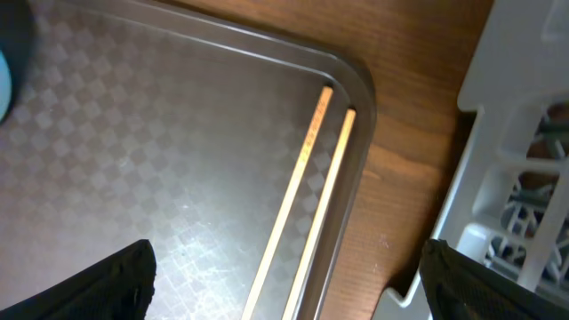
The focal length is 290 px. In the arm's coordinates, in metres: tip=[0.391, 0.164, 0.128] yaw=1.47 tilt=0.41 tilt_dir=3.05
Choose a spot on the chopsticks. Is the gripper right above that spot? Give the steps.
Chopsticks: at (294, 184)
Going straight down, the gripper lands at: (282, 199)
Gap right in the image ≈ 0.009 m
Gap up in the image ≈ 0.012 m
Image right, in the arm's axes = (cos(yaw), sin(yaw)) = (cos(1.47), sin(1.47)) = (0.101, 0.995)
Image up, in the arm's axes = (-sin(yaw), cos(yaw)) = (-0.995, 0.101)
Move = gap right × image right + gap up × image up = 0.009 × (0.101, 0.995) + 0.012 × (-0.995, 0.101) = (-0.011, 0.010) m
Target = tip + move = (0.391, 0.164) + (-0.011, 0.010) = (0.380, 0.174) m
Length of the move = √((-0.011)² + 0.010²) = 0.015 m
Lined up (within 0.02 m)? 0.015 < 0.02, so yes
